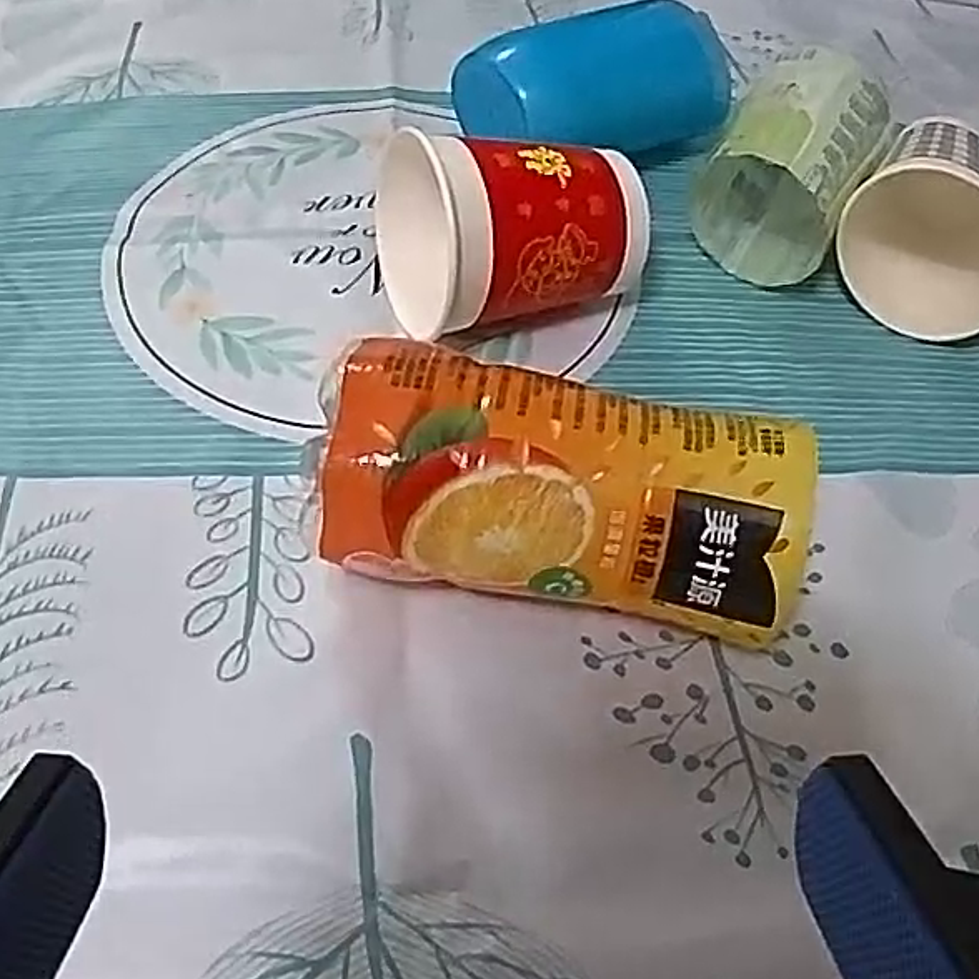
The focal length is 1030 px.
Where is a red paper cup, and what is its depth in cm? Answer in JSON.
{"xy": [513, 233], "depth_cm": 30.7}
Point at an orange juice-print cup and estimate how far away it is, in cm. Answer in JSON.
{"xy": [571, 505], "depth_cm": 24.3}
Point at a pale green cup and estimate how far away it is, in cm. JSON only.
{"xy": [788, 175], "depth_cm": 33.0}
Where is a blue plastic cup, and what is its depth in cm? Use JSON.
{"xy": [595, 75], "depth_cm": 37.3}
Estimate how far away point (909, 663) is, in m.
0.278
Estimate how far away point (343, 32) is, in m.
0.481
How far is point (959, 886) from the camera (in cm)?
8.5
